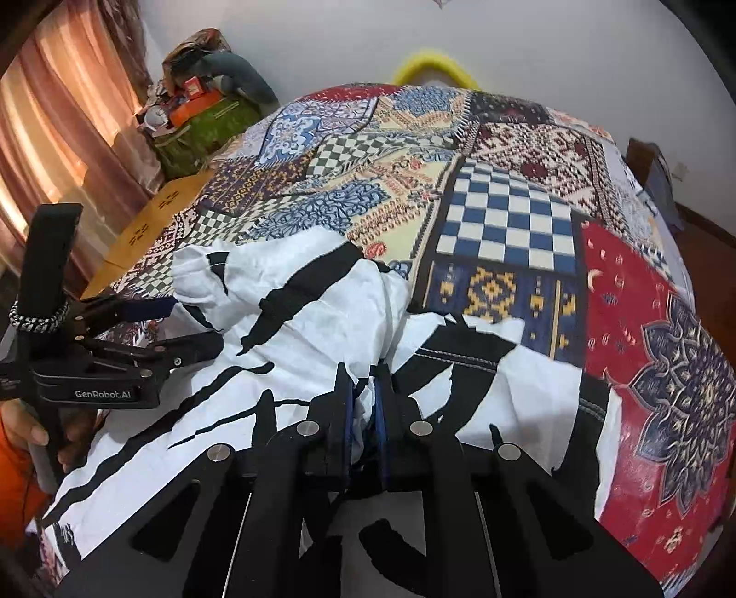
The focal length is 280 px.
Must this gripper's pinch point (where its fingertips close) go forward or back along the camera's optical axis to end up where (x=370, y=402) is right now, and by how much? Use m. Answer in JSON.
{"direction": "back", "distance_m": 0.029}

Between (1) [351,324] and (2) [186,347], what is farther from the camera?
(2) [186,347]

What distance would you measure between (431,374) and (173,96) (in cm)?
191.5

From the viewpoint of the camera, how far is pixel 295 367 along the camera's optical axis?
5.24 inches

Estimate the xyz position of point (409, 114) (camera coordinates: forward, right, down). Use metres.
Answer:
(0.409, 0.089, -0.332)

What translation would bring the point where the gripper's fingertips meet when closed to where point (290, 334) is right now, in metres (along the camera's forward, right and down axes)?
(0.007, -0.034, -0.023)

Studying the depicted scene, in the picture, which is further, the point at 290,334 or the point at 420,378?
the point at 290,334

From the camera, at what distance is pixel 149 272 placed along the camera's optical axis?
0.370m

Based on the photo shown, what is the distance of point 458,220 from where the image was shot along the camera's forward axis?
0.554ft

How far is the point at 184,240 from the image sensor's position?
42.5cm

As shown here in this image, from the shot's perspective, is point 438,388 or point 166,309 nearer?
point 438,388

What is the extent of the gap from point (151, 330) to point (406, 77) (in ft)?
4.287

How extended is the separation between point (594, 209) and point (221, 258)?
0.353 m

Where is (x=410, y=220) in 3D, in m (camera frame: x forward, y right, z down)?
(0.184, 0.035, -0.058)

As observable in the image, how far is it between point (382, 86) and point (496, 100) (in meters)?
0.254

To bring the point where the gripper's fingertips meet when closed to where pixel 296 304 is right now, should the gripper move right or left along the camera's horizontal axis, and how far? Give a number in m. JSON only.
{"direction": "left", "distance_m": 0.030}

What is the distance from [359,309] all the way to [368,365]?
1.05 inches

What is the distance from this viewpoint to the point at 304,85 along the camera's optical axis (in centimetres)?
112.6

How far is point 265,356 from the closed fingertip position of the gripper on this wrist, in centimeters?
5.5

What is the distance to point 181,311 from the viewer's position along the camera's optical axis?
0.166m

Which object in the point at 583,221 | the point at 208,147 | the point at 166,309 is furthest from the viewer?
the point at 208,147

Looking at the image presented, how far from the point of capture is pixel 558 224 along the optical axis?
141mm

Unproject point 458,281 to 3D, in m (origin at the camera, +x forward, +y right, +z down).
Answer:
(0.146, 0.054, -0.013)

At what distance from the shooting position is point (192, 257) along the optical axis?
0.152 meters

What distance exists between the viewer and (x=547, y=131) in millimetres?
293

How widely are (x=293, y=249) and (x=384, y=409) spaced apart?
0.319ft

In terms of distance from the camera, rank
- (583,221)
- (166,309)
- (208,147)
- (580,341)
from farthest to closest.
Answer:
(208,147) > (166,309) > (583,221) > (580,341)
